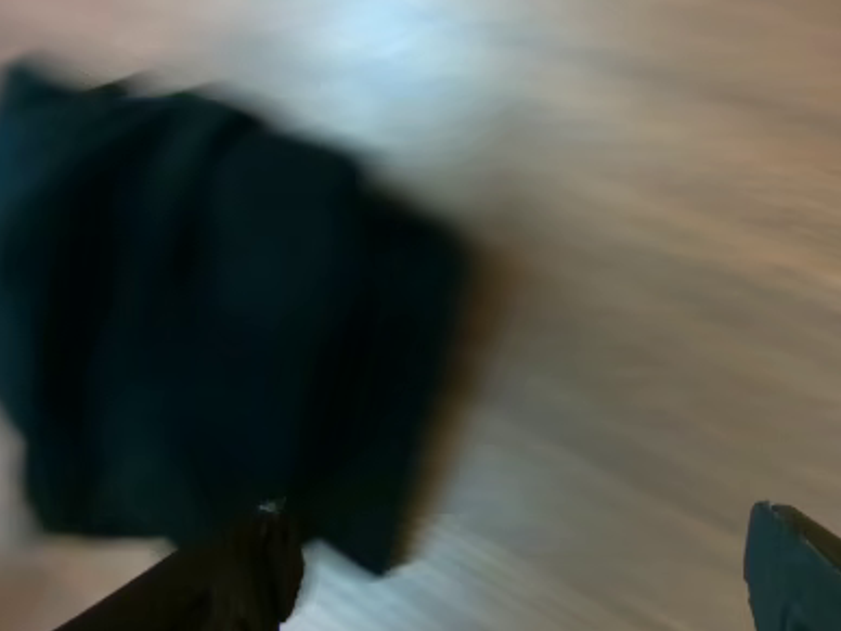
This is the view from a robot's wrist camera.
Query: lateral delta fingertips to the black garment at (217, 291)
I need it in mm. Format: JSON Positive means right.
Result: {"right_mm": -106}
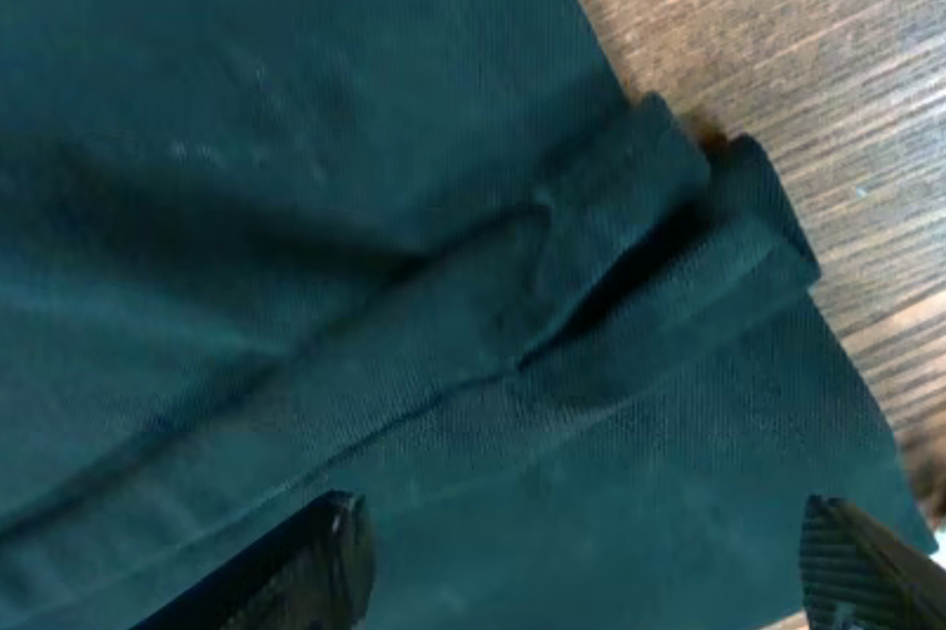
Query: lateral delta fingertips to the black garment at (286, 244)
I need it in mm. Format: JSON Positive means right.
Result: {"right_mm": -57}
